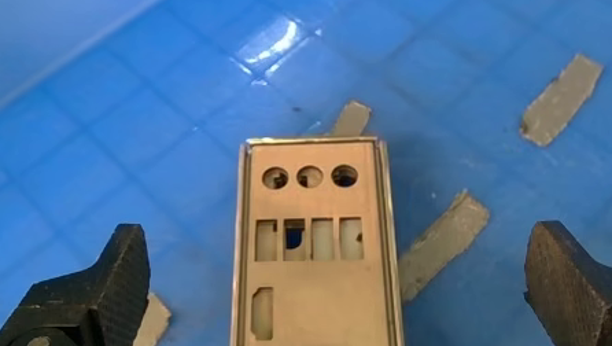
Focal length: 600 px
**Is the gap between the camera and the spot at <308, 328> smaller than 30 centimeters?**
yes

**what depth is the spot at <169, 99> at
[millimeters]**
It's about 229 millimeters away.

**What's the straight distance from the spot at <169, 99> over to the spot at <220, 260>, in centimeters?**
7.1 centimeters or so.

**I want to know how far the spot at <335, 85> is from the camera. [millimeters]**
Approximately 229 millimeters.

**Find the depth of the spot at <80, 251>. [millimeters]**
Maybe 195 millimeters.

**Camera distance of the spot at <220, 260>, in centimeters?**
I'd say 19.2 centimeters.

